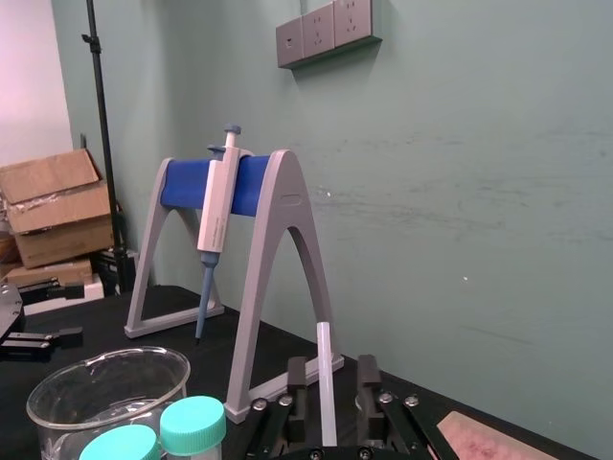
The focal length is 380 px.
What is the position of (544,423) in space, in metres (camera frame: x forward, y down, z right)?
(0.596, 0.299, 0.374)

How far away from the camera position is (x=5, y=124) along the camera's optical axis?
7.033 ft

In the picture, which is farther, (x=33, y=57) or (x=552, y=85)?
(x=33, y=57)

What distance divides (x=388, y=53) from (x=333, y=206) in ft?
1.075

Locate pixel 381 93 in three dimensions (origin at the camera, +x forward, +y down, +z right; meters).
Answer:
(0.721, -0.274, 0.137)

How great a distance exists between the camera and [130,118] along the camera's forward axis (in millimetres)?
1611

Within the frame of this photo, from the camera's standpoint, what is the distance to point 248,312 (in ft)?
1.270

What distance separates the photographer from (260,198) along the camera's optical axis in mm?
392

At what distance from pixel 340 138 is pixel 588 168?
451 mm

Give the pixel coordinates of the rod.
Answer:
(324,382)

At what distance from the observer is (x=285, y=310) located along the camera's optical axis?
102.6cm

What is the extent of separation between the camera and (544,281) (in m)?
0.567

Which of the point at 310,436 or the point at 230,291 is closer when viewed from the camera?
the point at 310,436

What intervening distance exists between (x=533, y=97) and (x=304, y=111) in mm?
483

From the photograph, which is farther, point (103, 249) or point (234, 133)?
point (103, 249)

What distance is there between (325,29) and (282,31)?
13.4 cm

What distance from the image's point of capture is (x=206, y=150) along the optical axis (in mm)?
1210

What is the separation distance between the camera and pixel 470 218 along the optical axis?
635mm
